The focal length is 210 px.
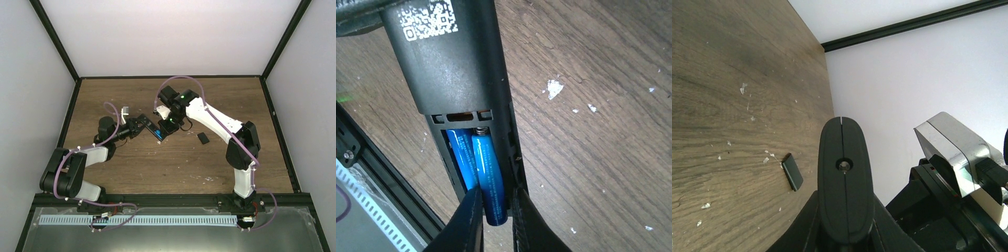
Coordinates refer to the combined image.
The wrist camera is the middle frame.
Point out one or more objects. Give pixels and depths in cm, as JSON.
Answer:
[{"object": "remote", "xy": [454, 58], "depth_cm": 6.5}]

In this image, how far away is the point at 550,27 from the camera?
0.204 m

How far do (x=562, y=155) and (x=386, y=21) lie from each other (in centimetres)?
20.5

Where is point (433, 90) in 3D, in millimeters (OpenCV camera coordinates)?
(-25, -12, 73)

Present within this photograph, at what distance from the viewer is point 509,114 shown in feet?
0.253

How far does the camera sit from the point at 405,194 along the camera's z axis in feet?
1.078

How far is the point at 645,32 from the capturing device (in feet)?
0.586

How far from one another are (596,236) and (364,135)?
366 millimetres

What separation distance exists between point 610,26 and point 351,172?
0.441 meters

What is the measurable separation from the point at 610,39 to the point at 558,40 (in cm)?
4.8

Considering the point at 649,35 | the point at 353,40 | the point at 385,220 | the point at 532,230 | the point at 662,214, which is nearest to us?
the point at 532,230

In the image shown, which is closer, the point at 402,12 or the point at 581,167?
the point at 402,12

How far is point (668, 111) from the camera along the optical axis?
186mm

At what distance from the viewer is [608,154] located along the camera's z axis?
0.694 feet

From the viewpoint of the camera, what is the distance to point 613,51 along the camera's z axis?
0.190 m

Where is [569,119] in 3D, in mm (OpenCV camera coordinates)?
(70, -7, 217)

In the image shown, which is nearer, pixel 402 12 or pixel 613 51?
pixel 402 12

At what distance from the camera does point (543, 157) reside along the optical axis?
0.775ft
